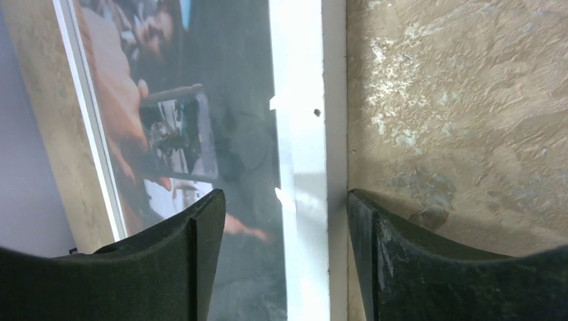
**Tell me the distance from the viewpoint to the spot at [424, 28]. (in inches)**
~4.4 inches.

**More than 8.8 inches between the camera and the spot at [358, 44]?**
Nope.

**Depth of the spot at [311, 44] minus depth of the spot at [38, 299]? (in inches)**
~3.2 inches.

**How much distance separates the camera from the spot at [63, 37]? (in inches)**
~12.2 inches.

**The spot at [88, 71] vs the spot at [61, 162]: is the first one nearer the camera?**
Yep.

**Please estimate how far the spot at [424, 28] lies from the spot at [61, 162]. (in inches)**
~25.7 inches.

